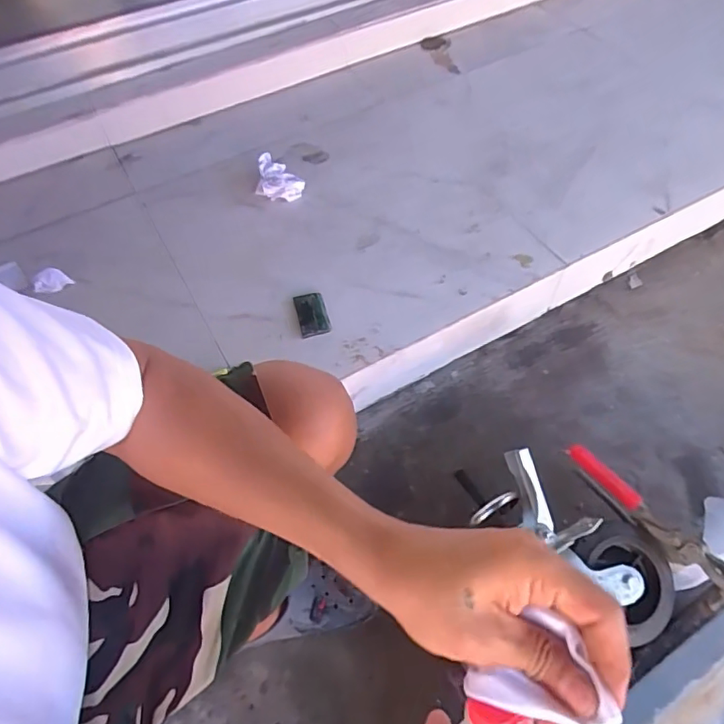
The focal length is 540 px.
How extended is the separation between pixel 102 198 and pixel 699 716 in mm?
1323

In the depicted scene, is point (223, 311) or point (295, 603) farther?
point (223, 311)

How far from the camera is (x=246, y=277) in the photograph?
99.7 cm

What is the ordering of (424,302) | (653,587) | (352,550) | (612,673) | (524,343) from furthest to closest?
(524,343) → (424,302) → (653,587) → (352,550) → (612,673)

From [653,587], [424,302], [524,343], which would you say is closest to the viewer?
[653,587]

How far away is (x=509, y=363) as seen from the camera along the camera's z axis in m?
1.054

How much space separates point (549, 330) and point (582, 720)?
913 millimetres

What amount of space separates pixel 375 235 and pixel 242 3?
696 millimetres

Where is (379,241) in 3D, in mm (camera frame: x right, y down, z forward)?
(34, -235, 1043)

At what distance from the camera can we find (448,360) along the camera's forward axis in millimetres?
1031

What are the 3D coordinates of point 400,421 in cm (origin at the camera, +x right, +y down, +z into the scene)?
(7.1, 10.9, 99.0)

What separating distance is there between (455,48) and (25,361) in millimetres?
1524

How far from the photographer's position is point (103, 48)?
113.3 cm

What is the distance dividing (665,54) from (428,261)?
104.2 cm

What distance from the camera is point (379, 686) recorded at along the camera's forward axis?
74.0 cm

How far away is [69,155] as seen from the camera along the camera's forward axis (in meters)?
1.177

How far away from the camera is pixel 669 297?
3.701ft

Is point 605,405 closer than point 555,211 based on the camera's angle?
Yes

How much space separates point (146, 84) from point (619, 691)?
141.3cm

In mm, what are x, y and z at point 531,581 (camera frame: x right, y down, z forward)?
(84, 109, 270)

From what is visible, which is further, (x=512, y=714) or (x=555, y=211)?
(x=555, y=211)

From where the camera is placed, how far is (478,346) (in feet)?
3.464

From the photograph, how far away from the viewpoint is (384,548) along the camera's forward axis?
296mm
